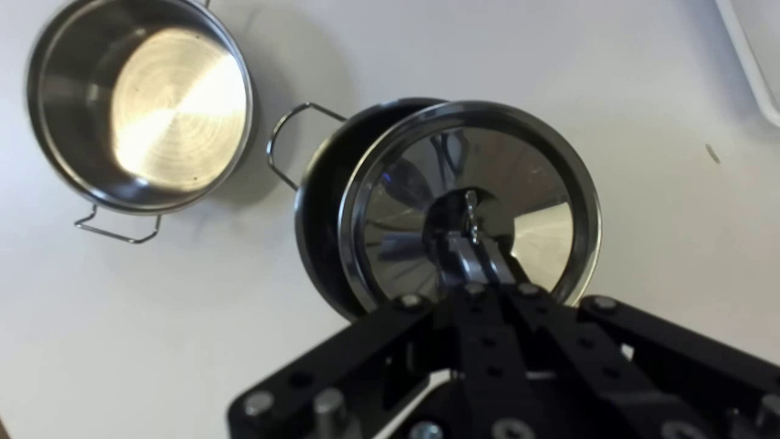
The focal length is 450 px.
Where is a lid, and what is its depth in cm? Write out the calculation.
Position in the image: (478, 148)
Edge pixels: (341, 208), (597, 199)
Size in pixels = √((597 − 341)² + (208 − 199)²) = 256 px
Actual size ≈ 10.0 cm
Distance = focal length × actual size ÷ size in pixels = 450 × 10.0 ÷ 256 = 17.6 cm
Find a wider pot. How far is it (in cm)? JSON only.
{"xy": [142, 93], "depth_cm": 23.1}
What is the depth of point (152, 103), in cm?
23.2
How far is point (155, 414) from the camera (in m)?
0.260
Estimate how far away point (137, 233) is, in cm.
24.5
